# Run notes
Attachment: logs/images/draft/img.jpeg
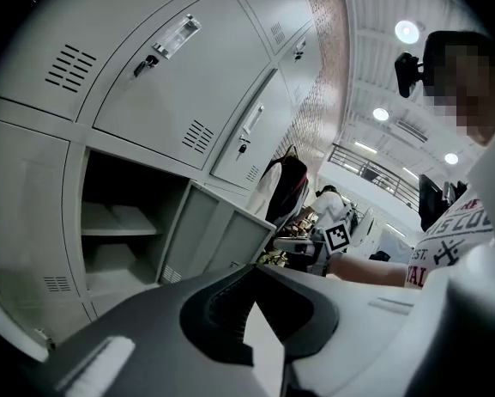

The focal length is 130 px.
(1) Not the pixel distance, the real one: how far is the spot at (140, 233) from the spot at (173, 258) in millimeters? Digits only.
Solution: 134
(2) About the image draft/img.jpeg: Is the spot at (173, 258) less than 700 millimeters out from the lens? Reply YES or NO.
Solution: YES.
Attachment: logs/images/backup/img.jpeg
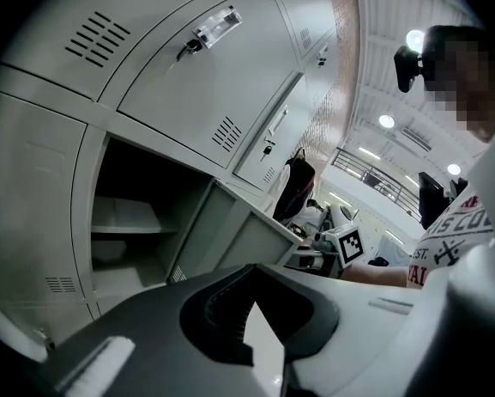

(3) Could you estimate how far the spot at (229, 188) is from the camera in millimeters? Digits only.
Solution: 307
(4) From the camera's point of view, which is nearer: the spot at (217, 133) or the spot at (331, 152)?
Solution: spot at (217, 133)
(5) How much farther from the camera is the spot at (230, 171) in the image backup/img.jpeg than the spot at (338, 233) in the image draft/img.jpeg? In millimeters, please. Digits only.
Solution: 100
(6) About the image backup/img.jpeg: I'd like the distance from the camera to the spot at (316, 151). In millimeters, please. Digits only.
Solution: 2367
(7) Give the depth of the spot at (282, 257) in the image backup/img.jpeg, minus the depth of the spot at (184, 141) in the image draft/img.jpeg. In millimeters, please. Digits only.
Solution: -44
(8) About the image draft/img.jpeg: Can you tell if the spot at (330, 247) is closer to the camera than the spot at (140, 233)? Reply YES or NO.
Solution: YES.
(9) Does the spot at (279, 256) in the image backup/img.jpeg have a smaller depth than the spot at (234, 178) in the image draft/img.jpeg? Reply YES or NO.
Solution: YES.
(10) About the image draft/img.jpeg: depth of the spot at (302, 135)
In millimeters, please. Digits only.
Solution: 1798
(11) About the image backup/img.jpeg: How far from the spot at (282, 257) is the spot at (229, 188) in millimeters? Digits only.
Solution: 191
